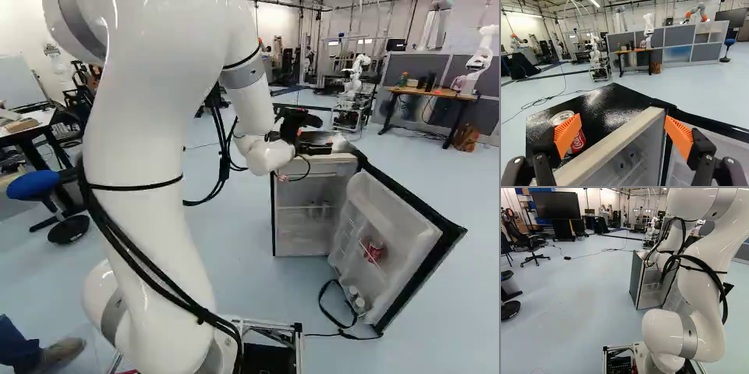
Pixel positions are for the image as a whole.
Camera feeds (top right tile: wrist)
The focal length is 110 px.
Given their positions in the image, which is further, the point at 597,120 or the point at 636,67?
the point at 636,67

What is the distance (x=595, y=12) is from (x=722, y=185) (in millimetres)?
8961

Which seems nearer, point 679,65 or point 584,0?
point 679,65

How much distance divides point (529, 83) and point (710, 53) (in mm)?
5997

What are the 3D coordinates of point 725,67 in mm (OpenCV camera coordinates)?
(2880, -717, 3018)

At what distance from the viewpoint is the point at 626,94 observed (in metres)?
0.539

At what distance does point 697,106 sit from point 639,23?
7302mm

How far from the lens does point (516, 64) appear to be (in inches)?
161.20

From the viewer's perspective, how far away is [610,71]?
3383mm

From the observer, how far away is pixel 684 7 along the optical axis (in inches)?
266.91

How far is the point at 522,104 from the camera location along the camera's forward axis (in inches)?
89.37

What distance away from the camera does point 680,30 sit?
309.2cm

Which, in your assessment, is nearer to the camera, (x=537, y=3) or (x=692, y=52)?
(x=692, y=52)

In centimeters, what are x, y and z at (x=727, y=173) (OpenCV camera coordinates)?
(9.0, 7.1, 8.9)

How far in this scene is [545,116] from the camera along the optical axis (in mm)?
448

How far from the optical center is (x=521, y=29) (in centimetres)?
574.3

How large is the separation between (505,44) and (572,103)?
776.4 centimetres
